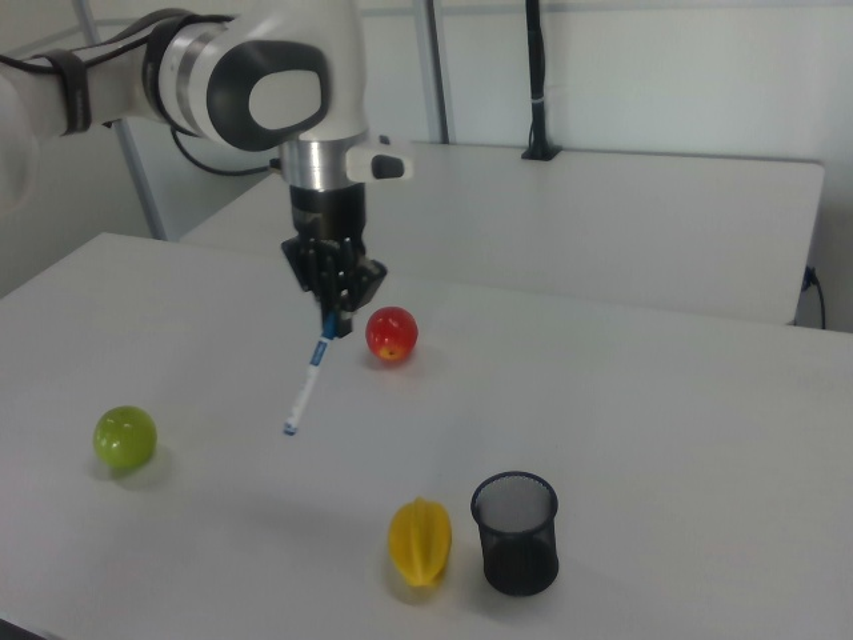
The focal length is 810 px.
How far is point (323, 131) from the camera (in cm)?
72.9
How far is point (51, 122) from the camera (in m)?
0.645
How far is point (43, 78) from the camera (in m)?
0.631
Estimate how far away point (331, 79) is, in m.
0.705
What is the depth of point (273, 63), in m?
0.648
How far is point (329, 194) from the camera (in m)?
0.777
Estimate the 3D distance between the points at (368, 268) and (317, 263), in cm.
6.3
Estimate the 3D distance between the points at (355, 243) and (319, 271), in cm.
6.2
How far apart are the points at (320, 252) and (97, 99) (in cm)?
25.5
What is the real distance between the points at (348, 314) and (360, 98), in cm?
23.0
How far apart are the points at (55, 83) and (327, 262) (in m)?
0.293
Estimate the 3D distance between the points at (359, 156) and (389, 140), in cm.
4.7
